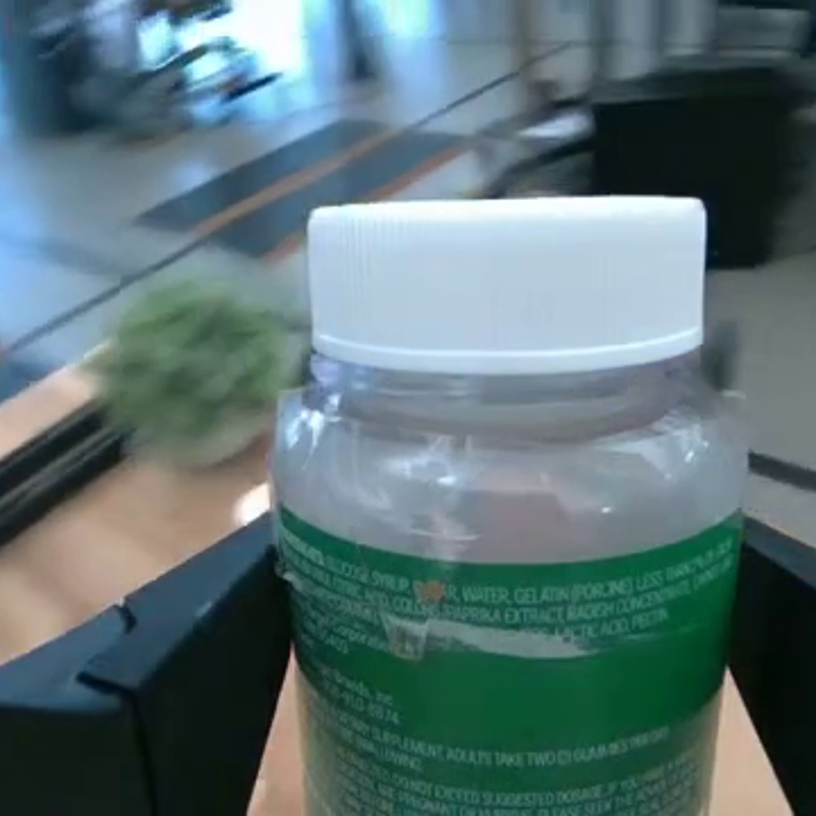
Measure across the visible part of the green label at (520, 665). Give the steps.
Real size ≈ 5.1 cm
Endpoints: (300, 662), (721, 669)
Apparent size = √((721 - 300)² + (669 - 662)²) = 421 px
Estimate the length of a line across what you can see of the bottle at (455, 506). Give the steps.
Real size ≈ 5.4 cm
Endpoints: (277, 506), (740, 506)
Apparent size = 740 - 277 = 463 px
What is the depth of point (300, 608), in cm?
8.8
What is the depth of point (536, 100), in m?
3.216
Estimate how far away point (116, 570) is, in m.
0.519
